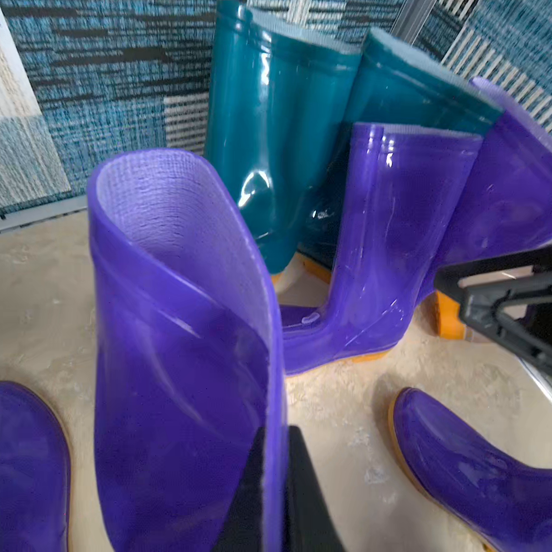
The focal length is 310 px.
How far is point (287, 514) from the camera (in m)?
0.065
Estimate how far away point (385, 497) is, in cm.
35.4
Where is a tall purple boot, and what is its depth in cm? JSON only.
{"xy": [409, 163], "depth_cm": 28.8}
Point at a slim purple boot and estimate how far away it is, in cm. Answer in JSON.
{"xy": [532, 194], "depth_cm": 28.6}
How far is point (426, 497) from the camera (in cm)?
36.3
